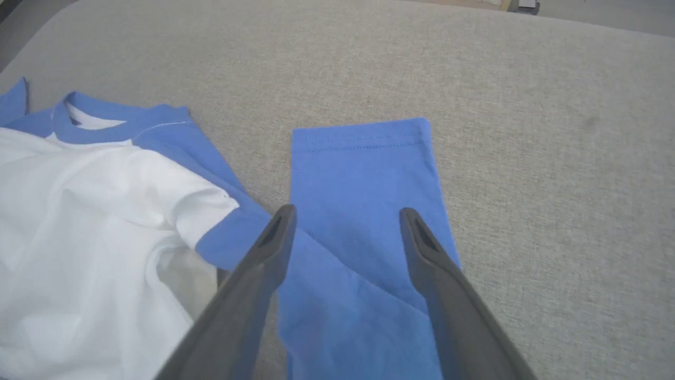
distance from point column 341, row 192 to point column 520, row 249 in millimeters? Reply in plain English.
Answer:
Close to 115 millimetres.
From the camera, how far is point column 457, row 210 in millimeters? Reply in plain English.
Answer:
Roughly 167 millimetres.
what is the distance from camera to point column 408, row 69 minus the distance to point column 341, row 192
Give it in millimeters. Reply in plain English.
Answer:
That's about 36 millimetres.
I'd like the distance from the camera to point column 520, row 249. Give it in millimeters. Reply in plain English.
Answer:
153 millimetres or so.
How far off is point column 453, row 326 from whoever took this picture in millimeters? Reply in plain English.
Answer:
63 millimetres.
